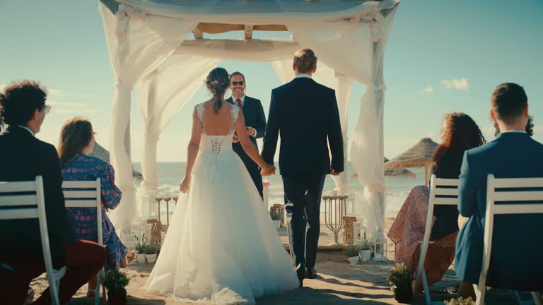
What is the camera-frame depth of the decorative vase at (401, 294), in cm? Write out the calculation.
Opposite edges: (403, 284), (403, 303)
Physical size across the line of sight ~ 12.7 cm
Size in the image = 303 - 284 = 19 px
Focal length ~ 460 px
Distance from the camera = focal length * physical size / size in the image = 460 * 12.7 / 19 = 307.5 cm
